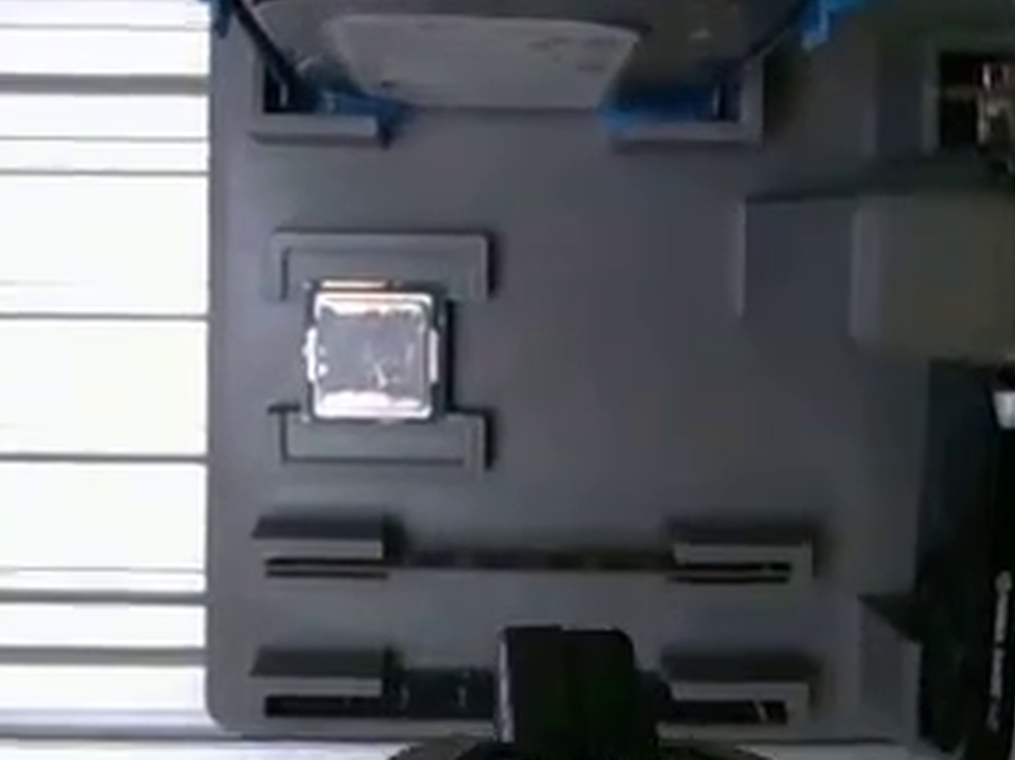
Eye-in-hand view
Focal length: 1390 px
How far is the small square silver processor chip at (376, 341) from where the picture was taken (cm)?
About 35.9 cm.
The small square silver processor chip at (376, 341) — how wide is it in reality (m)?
About 0.034 m.
